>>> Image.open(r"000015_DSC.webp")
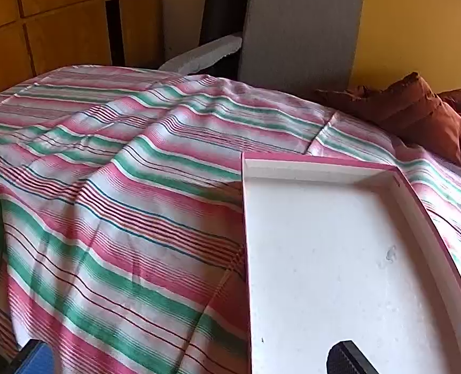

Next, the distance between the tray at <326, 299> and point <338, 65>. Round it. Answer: approx. 93 cm
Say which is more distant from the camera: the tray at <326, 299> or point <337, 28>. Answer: point <337, 28>
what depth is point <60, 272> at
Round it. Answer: approx. 25 cm
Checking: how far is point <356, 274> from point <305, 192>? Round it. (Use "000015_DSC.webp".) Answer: approx. 11 cm
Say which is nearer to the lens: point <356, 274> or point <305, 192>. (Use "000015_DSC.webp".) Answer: point <356, 274>
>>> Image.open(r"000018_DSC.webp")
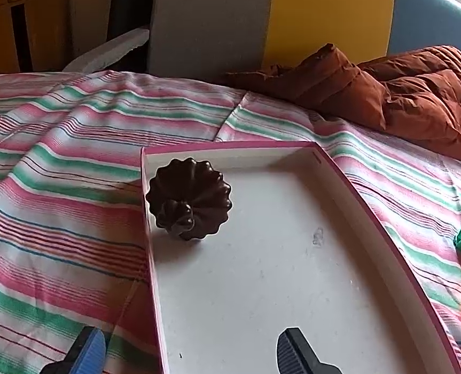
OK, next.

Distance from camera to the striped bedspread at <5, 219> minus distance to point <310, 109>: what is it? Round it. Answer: approx. -26 cm
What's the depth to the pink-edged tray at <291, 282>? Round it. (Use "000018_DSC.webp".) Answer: approx. 24 cm
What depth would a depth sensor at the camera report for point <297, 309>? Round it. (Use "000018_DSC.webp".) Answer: approx. 22 cm
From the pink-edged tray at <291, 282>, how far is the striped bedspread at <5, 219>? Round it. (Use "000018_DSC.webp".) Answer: approx. 26 cm
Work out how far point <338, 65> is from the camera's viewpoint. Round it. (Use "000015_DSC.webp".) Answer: approx. 98 cm
